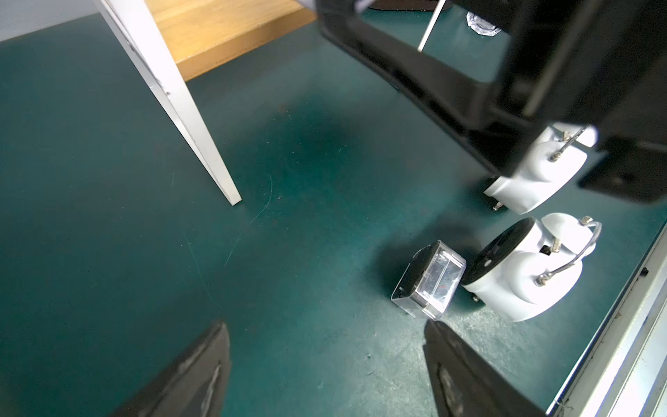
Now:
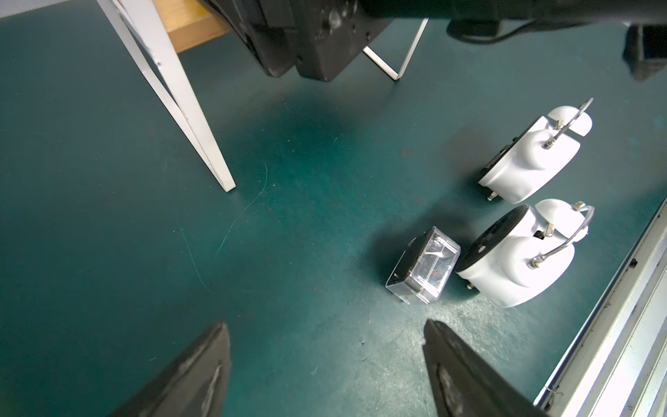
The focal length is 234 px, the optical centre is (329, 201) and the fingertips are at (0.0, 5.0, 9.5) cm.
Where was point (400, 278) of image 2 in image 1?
[406, 292]
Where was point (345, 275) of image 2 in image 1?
[350, 287]
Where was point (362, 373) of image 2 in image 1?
[368, 387]
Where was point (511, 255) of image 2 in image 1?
[518, 271]
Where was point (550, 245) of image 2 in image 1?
[557, 262]
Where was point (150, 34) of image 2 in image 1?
[160, 67]
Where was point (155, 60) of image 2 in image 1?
[164, 90]
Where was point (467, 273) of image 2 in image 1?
[473, 287]
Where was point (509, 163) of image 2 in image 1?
[515, 175]
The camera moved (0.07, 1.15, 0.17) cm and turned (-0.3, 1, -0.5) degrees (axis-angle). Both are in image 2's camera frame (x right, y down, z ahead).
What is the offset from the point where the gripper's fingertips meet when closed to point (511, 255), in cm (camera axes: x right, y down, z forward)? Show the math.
In image 1: (518, 271)
Lens distortion: small
Corrected for the turn = (518, 271) rotated by (0.3, -1, 0.5) degrees = (510, 270)
Shift in y = 270 − 255 = 15 px
Pixels from centre = 270 − 201 = 69 px
Depth = (focal length × move down − pixels from centre × move ahead) ÷ shift = (234 × 1.15 − 69 × 0.17) ÷ 15 = (269.1 − 11.73) ÷ 15 = 257.37 ÷ 15 = 17.2 cm
Right of the camera ≈ 13.5 cm
Down from the camera ≈ 3.7 cm
Offset = (right, down, depth) − fingertips = (13.5, 3.7, 17.2) − (0.0, 5.0, 9.5) = (13.5, -1.3, 7.7) cm
Would the fingertips close on that exact spot? no
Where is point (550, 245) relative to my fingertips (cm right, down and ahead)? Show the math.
In image 1: (557, 262)
Lens distortion: small, but non-square pixels can throw off triangulation
Depth ≈ 17.2 cm
Right of the camera = (x − centre x) × depth ÷ focal length = (550 − 329) × 17.2 ÷ 234 = 16.2 cm
Down from the camera = (y − centre y) × depth ÷ focal length = (245 − 201) × 17.2 ÷ 234 = 3.2 cm
Offset = (right, down, depth) − fingertips = (16.2, 3.2, 17.2) − (0.0, 5.0, 9.5) = (16.2, -1.8, 7.7) cm
Would the fingertips close on that exact spot? no
